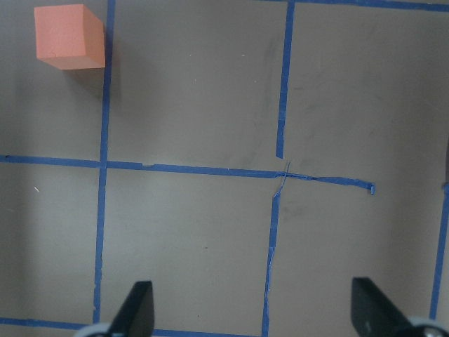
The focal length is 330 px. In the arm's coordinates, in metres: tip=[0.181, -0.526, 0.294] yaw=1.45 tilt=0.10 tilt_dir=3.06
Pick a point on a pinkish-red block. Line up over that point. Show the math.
Pinkish-red block: at (69, 31)
Where the gripper would land: (237, 210)
Error right in the picture ≈ -0.196 m
Error up in the picture ≈ 0.225 m
Picture right, in the arm's axes = (cos(yaw), sin(yaw)) = (cos(1.45), sin(1.45)) = (0.121, 0.993)
Picture up, in the arm's axes = (-sin(yaw), cos(yaw)) = (-0.993, 0.121)
Move = error right * picture right + error up * picture up = -0.196 * (0.121, 0.993) + 0.225 * (-0.993, 0.121) = (-0.247, -0.167) m
New position = tip + move = (0.181, -0.526) + (-0.247, -0.167) = (-0.066, -0.693) m
Distance to move = sqrt((-0.247)^2 + (-0.167)^2) = 0.298 m
Lined up to begin with (within 0.02 m)? 0.298 >= 0.02, so no
